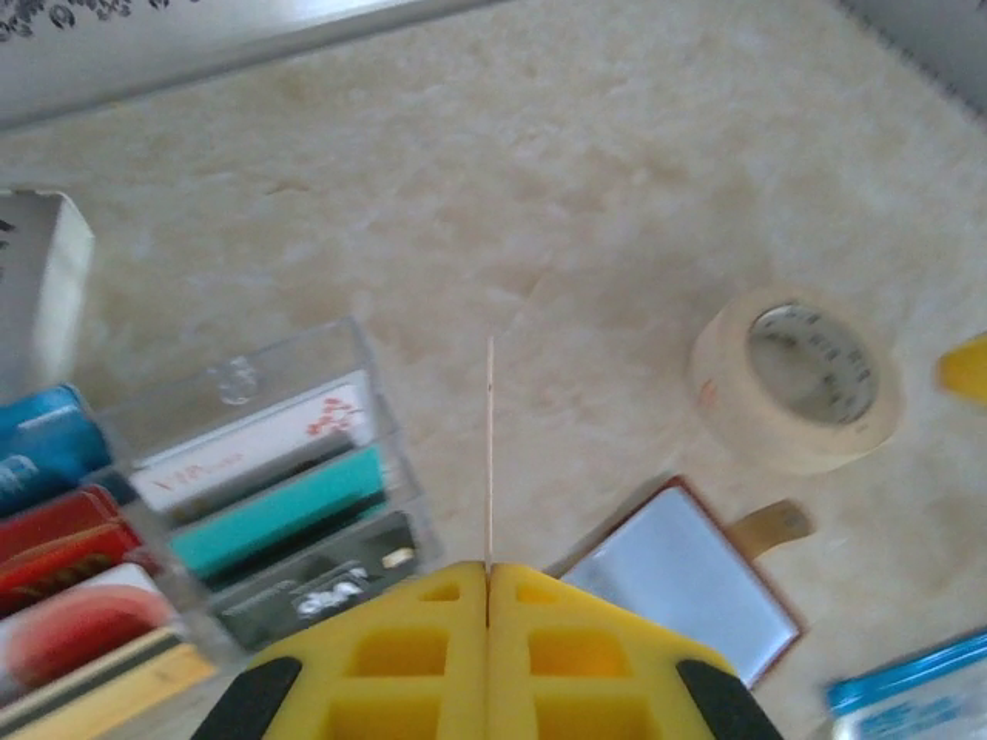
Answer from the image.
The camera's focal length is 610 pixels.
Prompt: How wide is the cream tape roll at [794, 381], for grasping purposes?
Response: 11.1 centimetres

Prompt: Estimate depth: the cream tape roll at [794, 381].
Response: 39.1 centimetres

